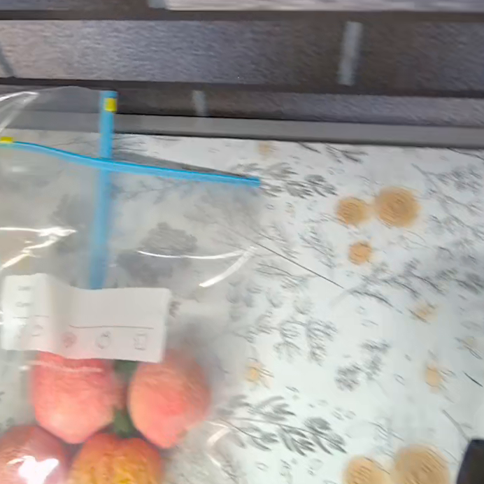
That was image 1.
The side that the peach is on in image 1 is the left.
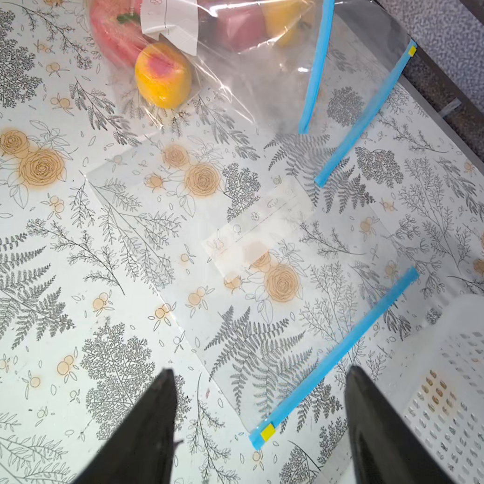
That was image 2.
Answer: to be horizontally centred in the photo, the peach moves right.
